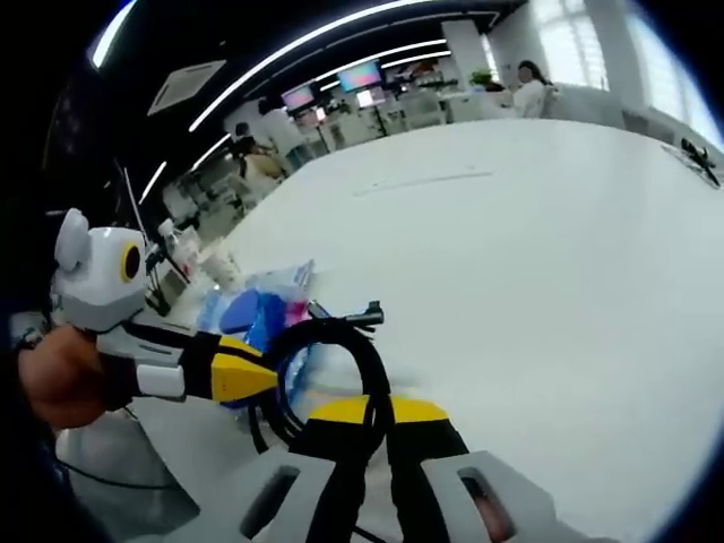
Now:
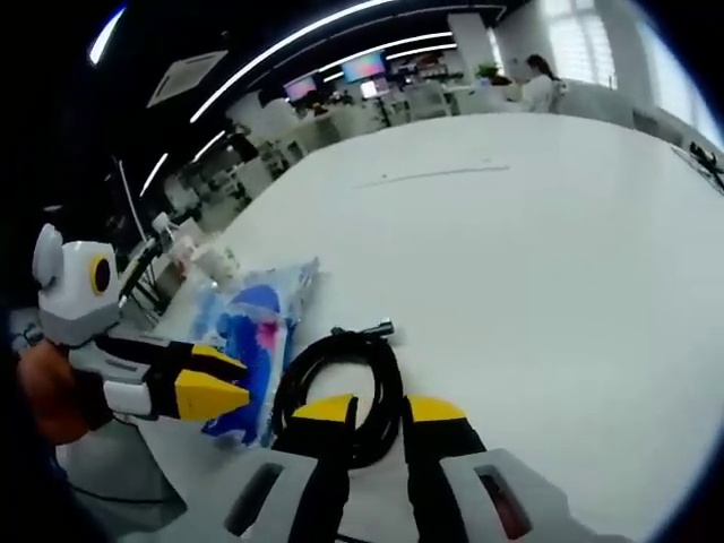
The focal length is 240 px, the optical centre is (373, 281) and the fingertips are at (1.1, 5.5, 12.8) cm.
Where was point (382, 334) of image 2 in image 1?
[371, 323]
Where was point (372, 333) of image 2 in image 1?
[359, 320]
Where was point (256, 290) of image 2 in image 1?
[255, 291]
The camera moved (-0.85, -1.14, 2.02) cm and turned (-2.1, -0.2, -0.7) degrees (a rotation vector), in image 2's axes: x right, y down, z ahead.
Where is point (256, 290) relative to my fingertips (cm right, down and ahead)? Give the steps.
In image 1: (255, 291)
Lens distortion: small
With the camera's turn undone = (255, 291) rotated by (2.1, 0.2, 0.7) degrees = (256, 281)
Shift in y = 281 − 290 = -9 px, too small to triangulate
Estimated depth ≈ 29.3 cm
Right of the camera ≈ -15.7 cm
Down from the camera ≈ 1.1 cm
Offset = (right, down, depth) − fingertips = (-15.7, 1.1, 29.3) − (1.1, 5.5, 12.8) = (-16.8, -4.4, 16.5) cm
Between the fingers? no
